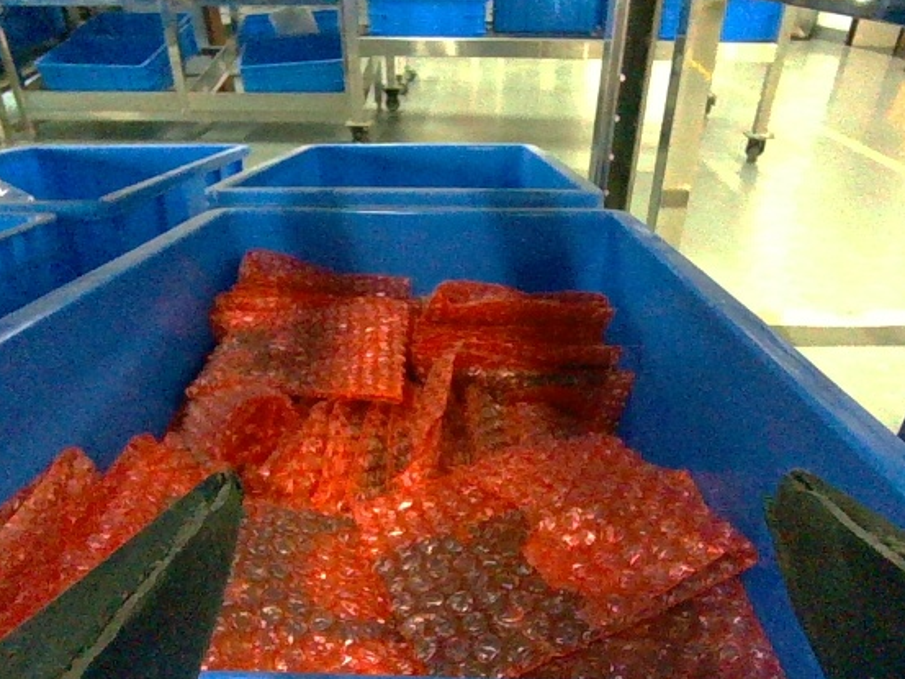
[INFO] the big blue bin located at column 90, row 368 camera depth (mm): 349
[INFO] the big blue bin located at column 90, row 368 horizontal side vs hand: left
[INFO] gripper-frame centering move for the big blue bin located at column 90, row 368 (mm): left by 200 and down by 118
